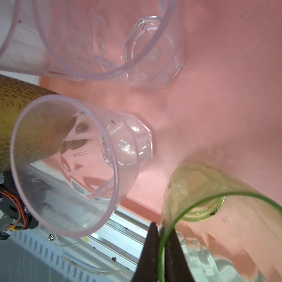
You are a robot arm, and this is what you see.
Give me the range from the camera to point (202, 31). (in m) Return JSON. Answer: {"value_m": 0.140}
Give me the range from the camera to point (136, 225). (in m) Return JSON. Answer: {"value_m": 0.196}
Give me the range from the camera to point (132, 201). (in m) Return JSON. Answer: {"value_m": 0.190}
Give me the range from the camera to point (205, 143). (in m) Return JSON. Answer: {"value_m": 0.150}
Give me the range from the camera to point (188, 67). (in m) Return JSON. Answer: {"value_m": 0.149}
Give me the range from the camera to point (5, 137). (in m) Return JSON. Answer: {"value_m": 0.117}
